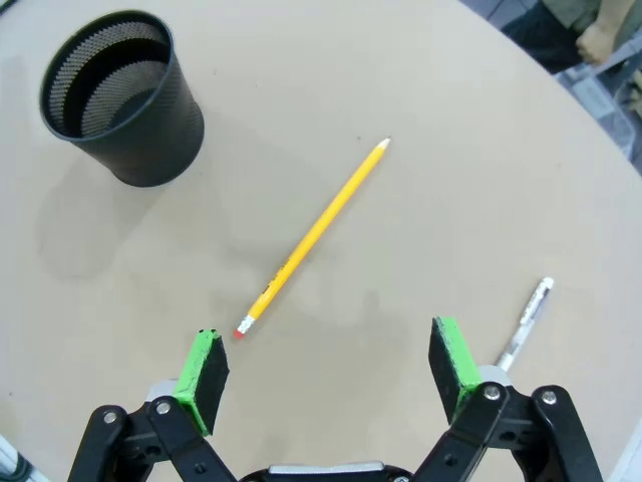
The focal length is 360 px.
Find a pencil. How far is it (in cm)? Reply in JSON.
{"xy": [313, 236], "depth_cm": 24.8}
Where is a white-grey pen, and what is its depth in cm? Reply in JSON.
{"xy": [524, 321], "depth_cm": 27.0}
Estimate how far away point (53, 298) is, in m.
0.22
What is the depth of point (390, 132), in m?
0.27
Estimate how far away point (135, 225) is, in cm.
23.5
